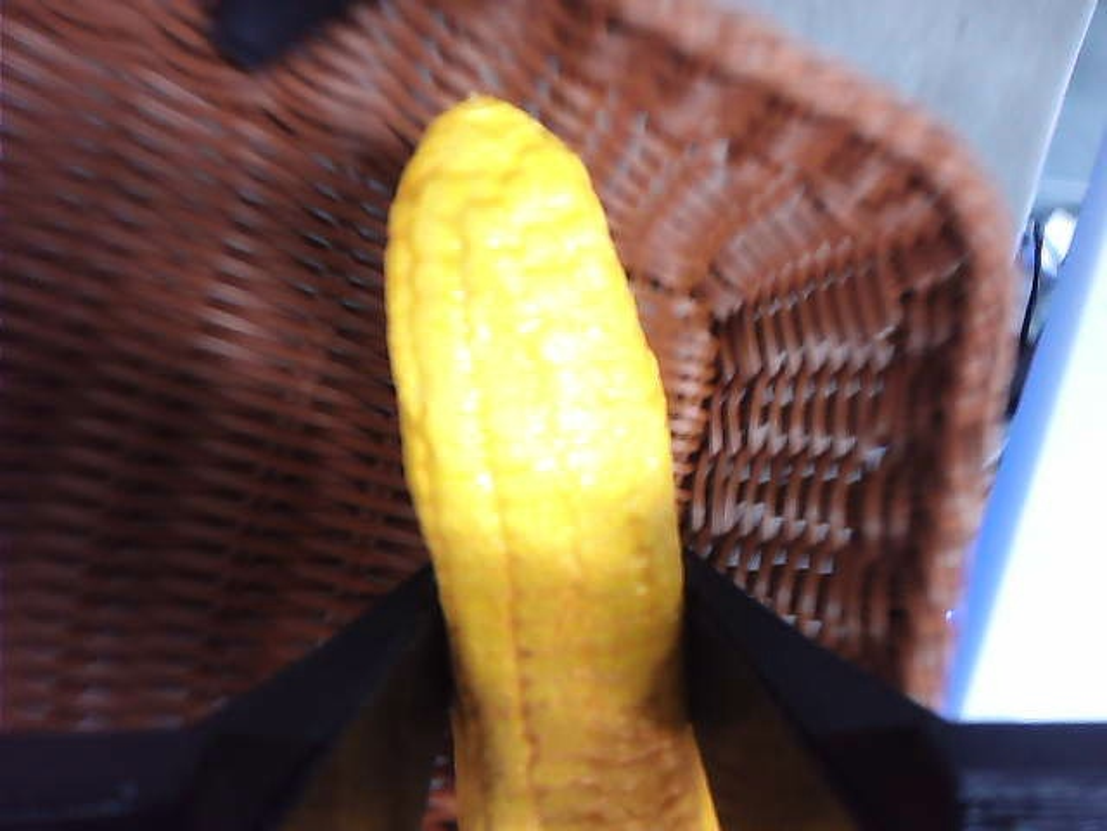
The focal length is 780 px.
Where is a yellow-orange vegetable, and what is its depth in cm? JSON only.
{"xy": [519, 431], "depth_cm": 9.8}
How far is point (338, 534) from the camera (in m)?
0.19
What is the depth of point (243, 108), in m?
0.19
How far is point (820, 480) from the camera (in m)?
0.21
